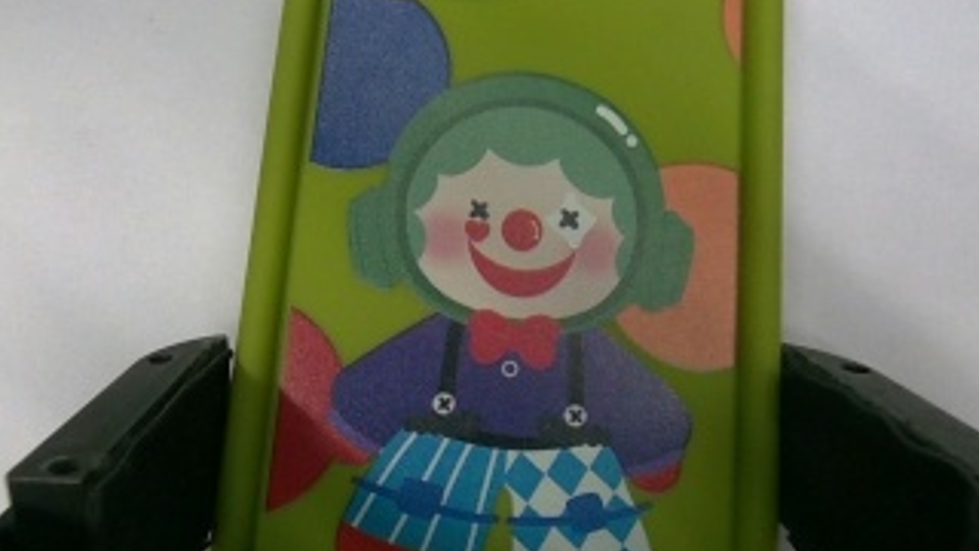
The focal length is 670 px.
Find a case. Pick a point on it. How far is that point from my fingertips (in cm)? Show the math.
Where the fingertips would meet: pixel (480, 363), depth ≈ 11.2 cm
Case: pixel (515, 338), depth ≈ 8.1 cm
Ahead = object depth - fingertip depth = 8.1 - 11.2 = -3.1 cm
Right of the fingertips ≈ 0.2 cm
Down from the fingertips ≈ -0.5 cm
Distance = √(ahead² + right² + down²) = √((-3.1)² + 0.2² + (-0.5)²) = 3.1 cm
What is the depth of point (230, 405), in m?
0.08
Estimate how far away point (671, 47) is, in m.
0.09
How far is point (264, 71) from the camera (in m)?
0.11
